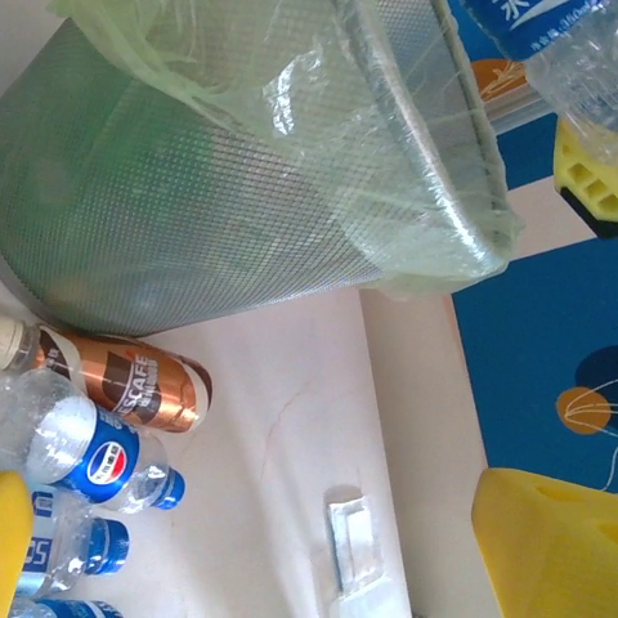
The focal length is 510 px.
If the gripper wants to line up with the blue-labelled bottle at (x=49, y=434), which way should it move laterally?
left

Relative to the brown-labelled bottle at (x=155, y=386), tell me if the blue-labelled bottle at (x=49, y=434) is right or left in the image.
left

